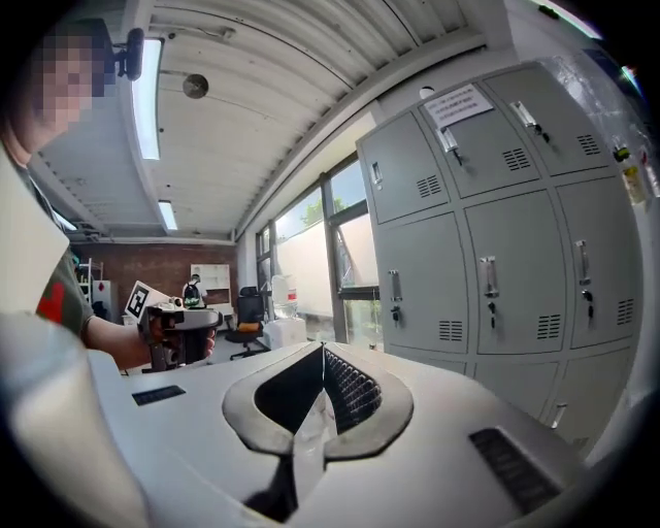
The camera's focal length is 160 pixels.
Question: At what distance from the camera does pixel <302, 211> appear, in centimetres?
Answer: about 227.7 cm

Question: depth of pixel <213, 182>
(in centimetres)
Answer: about 193.7 cm

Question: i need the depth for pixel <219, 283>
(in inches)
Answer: about 140.1 in

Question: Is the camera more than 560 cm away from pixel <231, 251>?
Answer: no

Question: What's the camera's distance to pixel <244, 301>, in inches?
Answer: about 97.3 in

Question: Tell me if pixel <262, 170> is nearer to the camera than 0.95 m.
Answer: no

